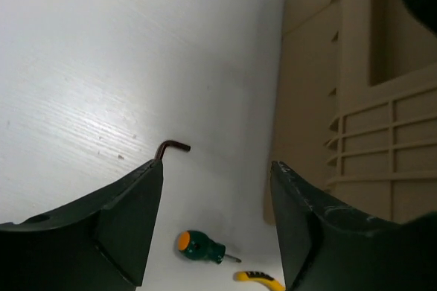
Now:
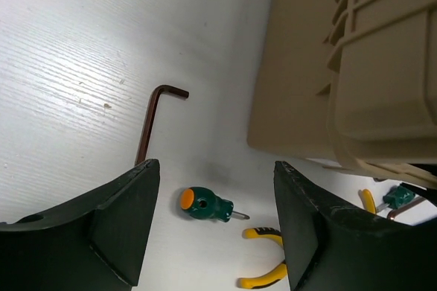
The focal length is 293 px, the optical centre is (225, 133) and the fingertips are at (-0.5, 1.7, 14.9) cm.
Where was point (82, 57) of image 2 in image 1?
[103, 117]
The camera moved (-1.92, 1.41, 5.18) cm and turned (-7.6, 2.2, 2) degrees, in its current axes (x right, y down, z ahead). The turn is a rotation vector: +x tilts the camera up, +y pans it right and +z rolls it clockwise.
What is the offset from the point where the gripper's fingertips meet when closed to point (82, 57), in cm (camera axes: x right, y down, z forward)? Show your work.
Same point in image 1: (103, 117)
Lens distortion: small
With the camera's turn undone = (103, 117) rotated by (7.6, -2.2, -2) degrees = (86, 82)
Parallax in y = 82 - 57 = 25 px
Pixels from centre = 82 - 133 = -51 px
Depth = (focal length · move down - pixels from centre · move ahead) / parallax = (293 · 1.41 - (-51) · 5.18) / 25 = (413.13 - (-264.18)) / 25 = 677.31 / 25 = 27.1 cm
Right of the camera ≈ -13.4 cm
Down from the camera ≈ -7.1 cm
Offset = (right, down, depth) - fingertips = (-13.4, -7.1, 27.1) - (-0.5, 1.7, 14.9) = (-12.9, -8.8, 12.2) cm
Is that point where the fingertips would close? no
